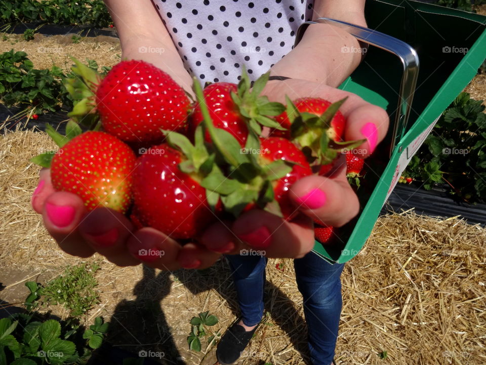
Guess how far the ripe red strawberry near x=169, y=195 is from the lens. I need it in millimeters.
About 256 millimeters from the camera.
The ripe red strawberry near x=169, y=195 — how wide is it in reality? I need it in millimeters.
Just about 49 millimeters.
For a 30 millimeters opening, is the large strawberry near x=141, y=102 narrow enough? Yes or no?
no
Find the distance between the ripe red strawberry near x=169, y=195 and the large strawberry near x=141, y=102. I need it in millimeters.
Just about 55 millimeters.
Tell me how far into the scene the large strawberry near x=141, y=102 sits, measured from the camera. I need it in millimeters.
It's about 272 millimeters away.
